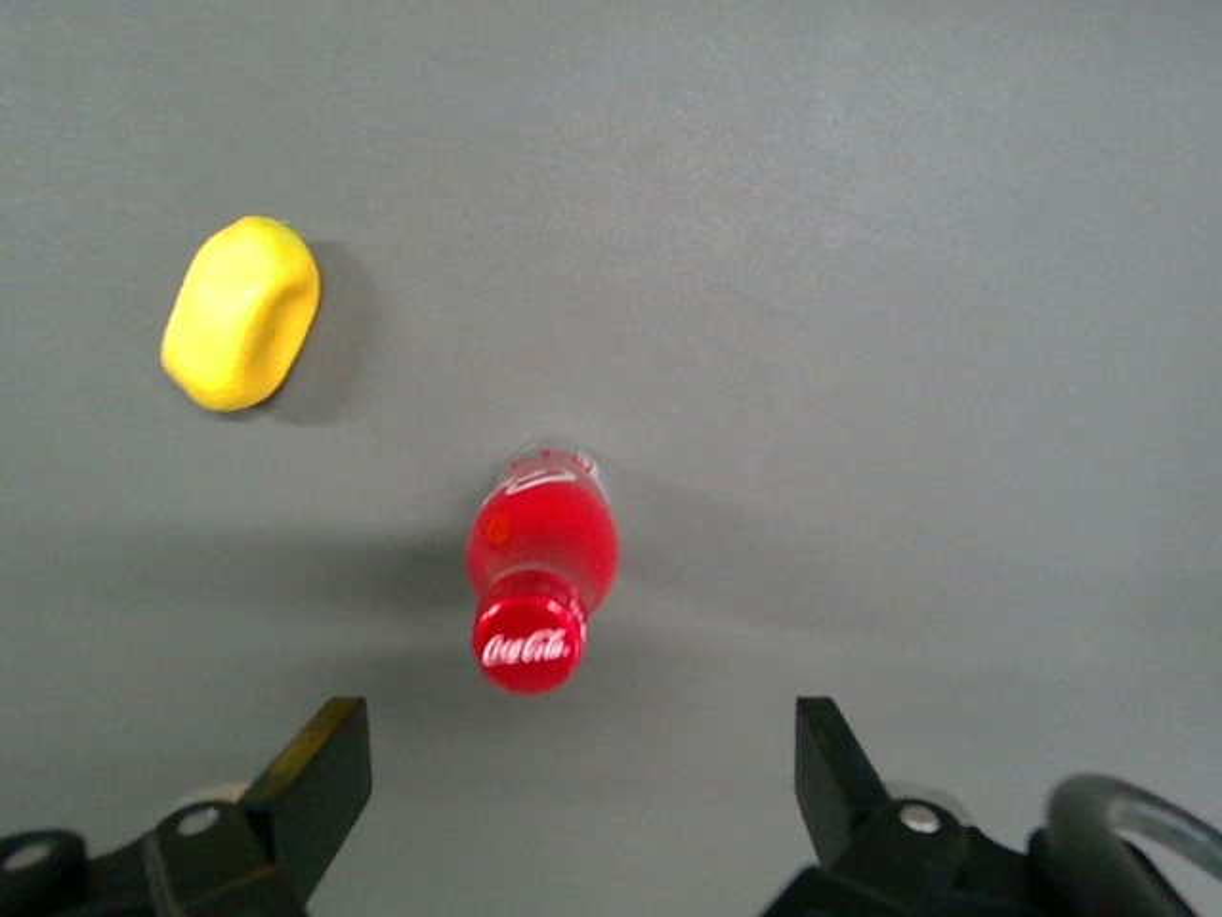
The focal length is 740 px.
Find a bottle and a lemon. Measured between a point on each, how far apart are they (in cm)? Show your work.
Bottle: at (541, 543), depth ≈ 20.8 cm
Lemon: at (243, 314), depth ≈ 28.5 cm
Gap across the image ≈ 14.8 cm
Depth gap = 28.5 - 20.8 = 7.7 cm
Straight-line distance = √(gap across the image² + depth gap²) = √(14.8² + 7.7²) = 16.7 cm
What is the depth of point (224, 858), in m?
0.088
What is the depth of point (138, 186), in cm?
31.5
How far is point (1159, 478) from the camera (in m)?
0.379
